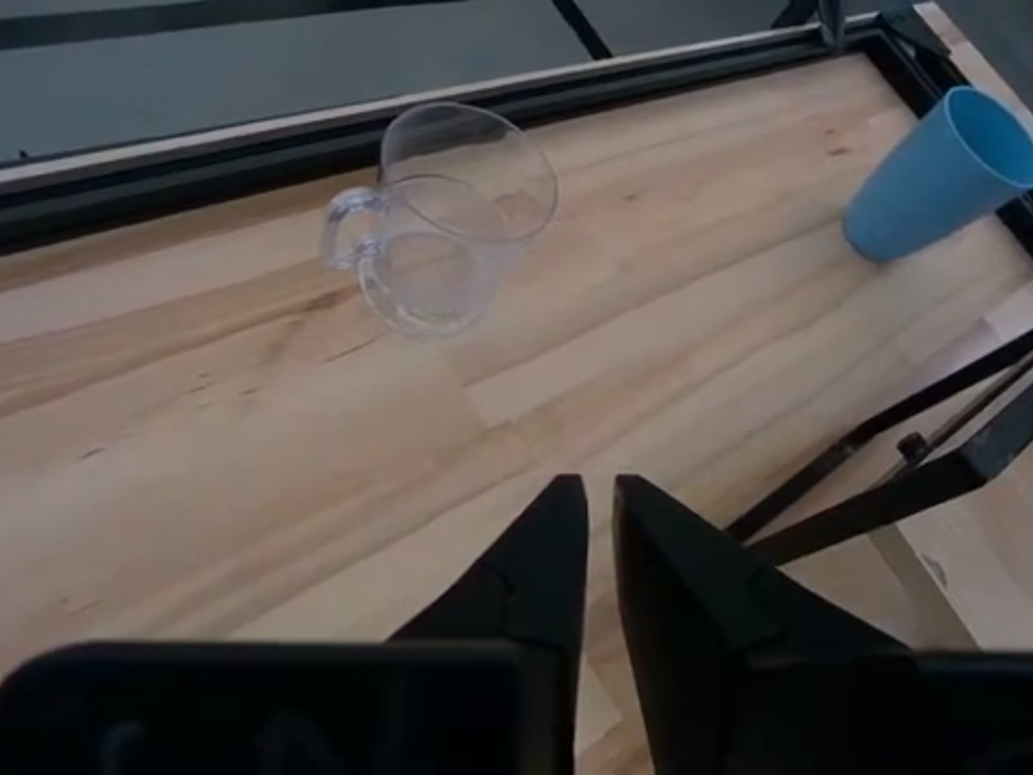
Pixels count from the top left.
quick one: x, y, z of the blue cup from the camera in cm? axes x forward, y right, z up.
(41.3, 25.3, 13.8)

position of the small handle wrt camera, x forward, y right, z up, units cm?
(26.1, -6.9, 7.3)

